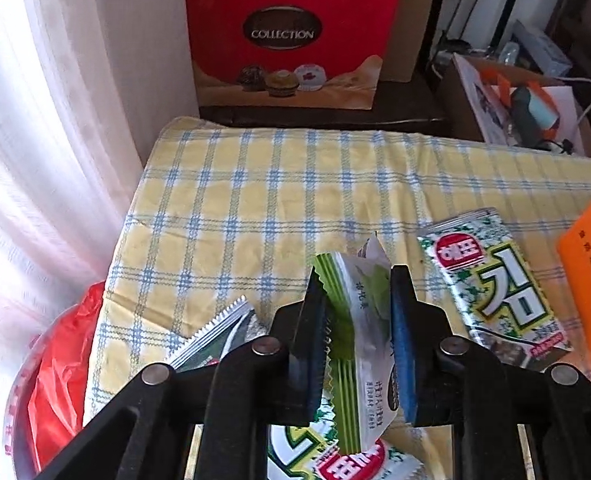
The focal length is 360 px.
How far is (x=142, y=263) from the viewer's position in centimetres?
25.3

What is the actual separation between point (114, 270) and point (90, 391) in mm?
92

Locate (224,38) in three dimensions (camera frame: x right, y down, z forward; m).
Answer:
(-0.116, -0.290, 0.472)

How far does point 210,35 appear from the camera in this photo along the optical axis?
18.37 inches

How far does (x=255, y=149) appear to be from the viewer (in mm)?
306

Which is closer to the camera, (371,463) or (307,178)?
(371,463)

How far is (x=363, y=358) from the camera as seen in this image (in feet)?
0.36

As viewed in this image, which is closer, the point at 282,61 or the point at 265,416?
the point at 265,416

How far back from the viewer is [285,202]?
0.28m

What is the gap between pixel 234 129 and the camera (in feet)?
1.05

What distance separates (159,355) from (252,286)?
0.261 feet

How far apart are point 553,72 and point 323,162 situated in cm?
79.0

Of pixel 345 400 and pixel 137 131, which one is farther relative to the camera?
pixel 137 131

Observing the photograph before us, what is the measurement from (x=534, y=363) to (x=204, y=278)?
231 millimetres

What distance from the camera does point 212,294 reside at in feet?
0.79

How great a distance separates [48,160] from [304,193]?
8.60 inches

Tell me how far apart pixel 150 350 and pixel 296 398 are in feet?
0.58

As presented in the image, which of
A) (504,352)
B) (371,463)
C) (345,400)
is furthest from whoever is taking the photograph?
(504,352)

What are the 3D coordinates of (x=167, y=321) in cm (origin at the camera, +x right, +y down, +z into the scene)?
(-8.6, 5.6, 23.0)

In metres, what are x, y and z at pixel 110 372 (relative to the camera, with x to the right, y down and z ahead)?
(-0.126, 0.092, 0.211)

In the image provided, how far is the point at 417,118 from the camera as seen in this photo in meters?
0.60

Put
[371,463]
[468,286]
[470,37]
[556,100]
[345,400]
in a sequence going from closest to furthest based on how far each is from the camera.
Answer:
[345,400] < [371,463] < [468,286] < [556,100] < [470,37]

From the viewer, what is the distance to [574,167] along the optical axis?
30.4 centimetres
